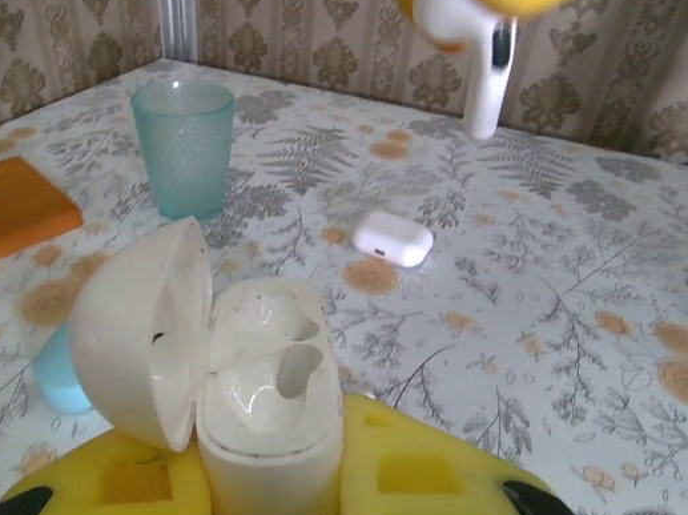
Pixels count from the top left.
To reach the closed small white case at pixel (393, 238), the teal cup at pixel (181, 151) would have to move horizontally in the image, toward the right.
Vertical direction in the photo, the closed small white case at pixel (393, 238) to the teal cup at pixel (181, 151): up.
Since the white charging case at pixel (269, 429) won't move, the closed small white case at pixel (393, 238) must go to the left in the image to meet it.
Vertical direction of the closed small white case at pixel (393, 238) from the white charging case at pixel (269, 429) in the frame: up
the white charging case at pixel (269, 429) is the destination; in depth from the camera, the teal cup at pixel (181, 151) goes closer
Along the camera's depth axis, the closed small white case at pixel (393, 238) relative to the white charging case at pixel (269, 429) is farther.
